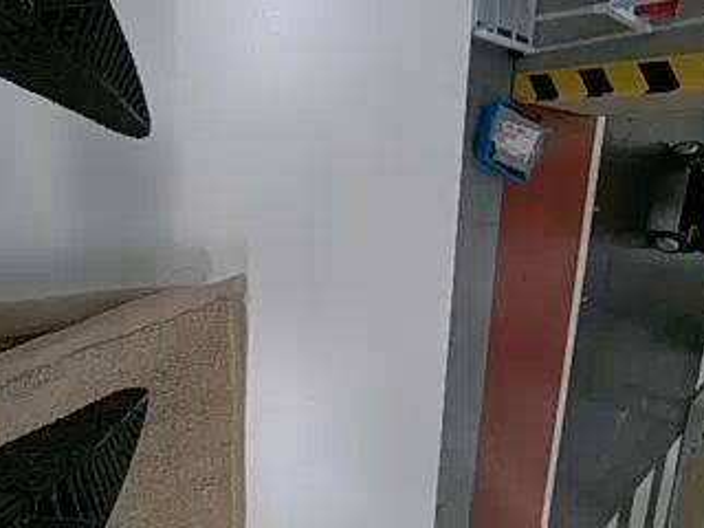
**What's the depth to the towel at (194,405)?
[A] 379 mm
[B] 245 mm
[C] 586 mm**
[B]

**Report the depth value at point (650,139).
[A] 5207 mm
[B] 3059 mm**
[B]

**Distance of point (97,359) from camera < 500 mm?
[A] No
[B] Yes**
[B]

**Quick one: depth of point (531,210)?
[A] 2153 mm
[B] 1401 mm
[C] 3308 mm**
[A]

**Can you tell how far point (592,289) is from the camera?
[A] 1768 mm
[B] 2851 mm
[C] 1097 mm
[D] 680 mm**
[B]

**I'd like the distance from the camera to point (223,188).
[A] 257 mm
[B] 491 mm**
[A]

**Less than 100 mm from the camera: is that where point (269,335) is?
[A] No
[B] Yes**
[A]

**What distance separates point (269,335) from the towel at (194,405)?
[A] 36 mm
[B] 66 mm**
[B]

